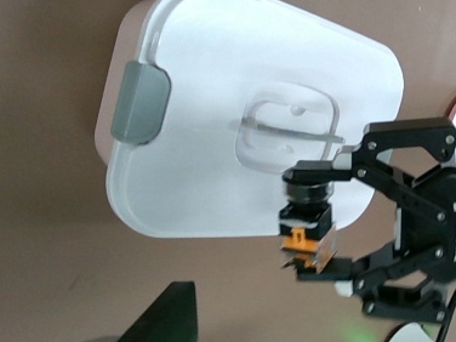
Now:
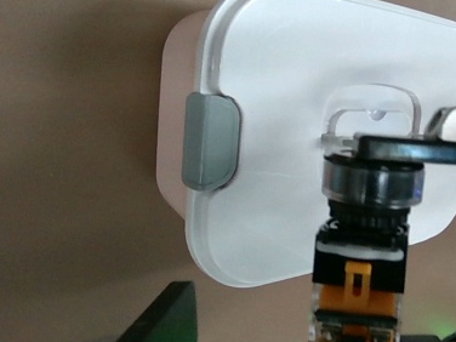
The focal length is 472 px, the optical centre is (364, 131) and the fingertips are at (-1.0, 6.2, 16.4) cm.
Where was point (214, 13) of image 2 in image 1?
[160, 0]
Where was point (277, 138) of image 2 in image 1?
[201, 113]
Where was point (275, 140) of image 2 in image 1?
[200, 113]
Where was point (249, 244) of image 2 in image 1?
[161, 197]
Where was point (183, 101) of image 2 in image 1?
[123, 66]
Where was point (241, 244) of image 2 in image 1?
[154, 195]
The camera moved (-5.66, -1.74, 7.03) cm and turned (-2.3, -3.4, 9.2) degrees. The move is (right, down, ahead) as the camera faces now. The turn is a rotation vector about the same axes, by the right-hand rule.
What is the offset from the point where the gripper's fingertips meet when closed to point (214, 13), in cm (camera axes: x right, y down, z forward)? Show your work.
Same point in image 1: (160, 0)
Lens distortion: small
With the camera's turn undone = (160, 0) rotated by (2.3, 3.4, -9.2) degrees = (171, 15)
Shift in x = 171 - 214 = -43 px
Pixels from centre = 171 - 364 = -193 px
Depth = (focal length * move right - pixels from centre * move ahead) / shift = (472 * (-5.66) - (-193) * 7.03) / (-43) = (-2671.52 - (-1356.79)) / (-43) = -1314.73 / (-43) = 30.6 cm
Right of the camera = (x - centre x) * depth / focal length = (214 - 364) * 30.6 / 472 = -9.7 cm
Down from the camera = (y - centre y) * depth / focal length = (13 - 131) * 30.6 / 472 = -7.7 cm
From the fingertips = (right, down, depth) - fingertips = (-9.7, -7.7, 30.6) - (-1.0, 6.2, 16.4) = (-8.7, -13.9, 14.2) cm
If I closed now, would that point be between the fingertips? no
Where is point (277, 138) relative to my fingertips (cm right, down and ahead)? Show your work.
Same point in image 1: (201, 113)
Lens distortion: small
With the camera's turn undone = (201, 113) rotated by (2.3, 3.4, -9.2) degrees = (229, 118)
Shift in x = 229 - 277 = -48 px
Pixels from centre = 229 - 364 = -135 px
Depth = (focal length * move right - pixels from centre * move ahead) / shift = (472 * (-5.66) - (-135) * 7.03) / (-48) = (-2671.52 - (-949.05)) / (-48) = -1722.47 / (-48) = 35.9 cm
Right of the camera = (x - centre x) * depth / focal length = (277 - 364) * 35.9 / 472 = -6.6 cm
Down from the camera = (y - centre y) * depth / focal length = (138 - 131) * 35.9 / 472 = 0.5 cm
From the fingertips = (right, down, depth) - fingertips = (-6.6, 0.5, 35.9) - (-1.0, 6.2, 16.4) = (-5.6, -5.7, 19.5) cm
If I closed now, would that point be between the fingertips? no
